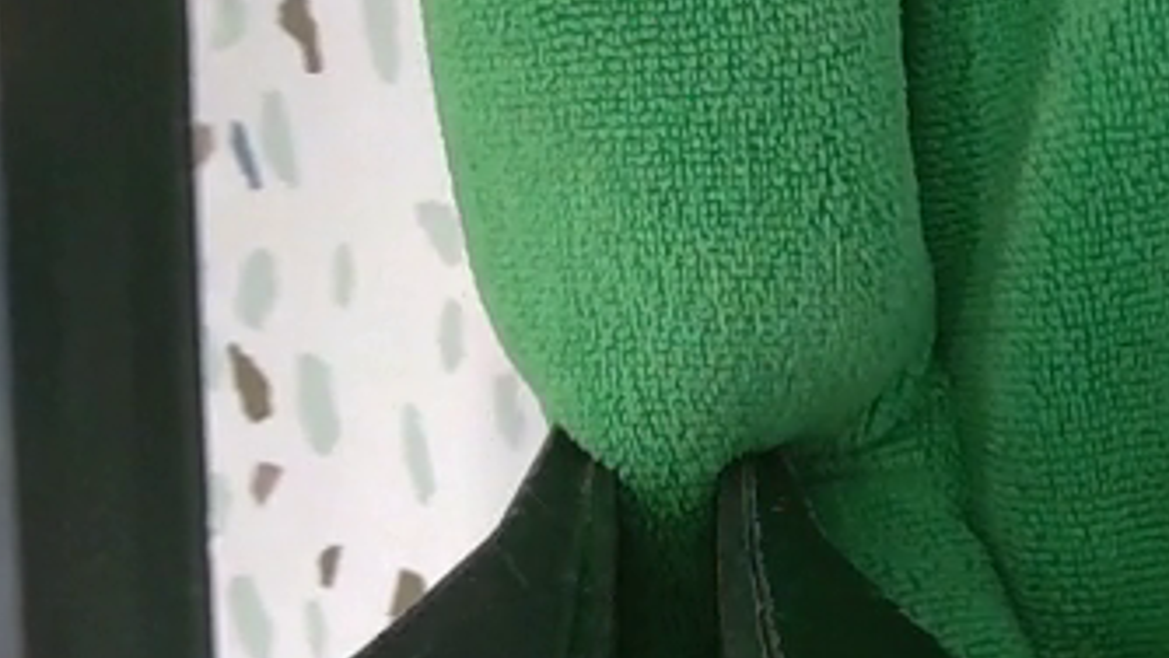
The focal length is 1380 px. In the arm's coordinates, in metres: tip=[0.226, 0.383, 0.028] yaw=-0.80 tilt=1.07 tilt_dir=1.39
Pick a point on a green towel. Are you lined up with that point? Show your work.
Green towel: pixel (1142, 85)
Going straight down, the gripper lands at: (781, 435)
Offset right in the picture ≈ 0.046 m
Offset up in the picture ≈ 0.039 m
Picture right, in the arm's axes = (cos(yaw), sin(yaw)) = (cos(-0.80), sin(-0.80)) = (0.697, -0.717)
Picture up, in the arm's axes = (-sin(yaw), cos(yaw)) = (0.717, 0.697)
Move = offset right × picture right + offset up × picture up = 0.046 × (0.697, -0.717) + 0.039 × (0.717, 0.697) = (0.060, -0.006) m
New position = tip + move = (0.226, 0.383) + (0.060, -0.006) = (0.286, 0.377) m
Distance to move = √(0.060² + (-0.006)²) = 0.060 m
Lined up (within 0.02 m)? 0.060 ≥ 0.02, so no
